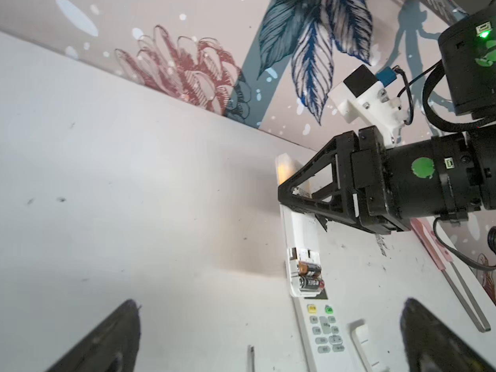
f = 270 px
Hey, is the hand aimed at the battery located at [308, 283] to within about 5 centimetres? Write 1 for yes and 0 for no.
0
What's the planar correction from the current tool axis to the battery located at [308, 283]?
3.7 centimetres right, 10.7 centimetres down
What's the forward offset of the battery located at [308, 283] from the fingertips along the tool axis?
10.0 centimetres
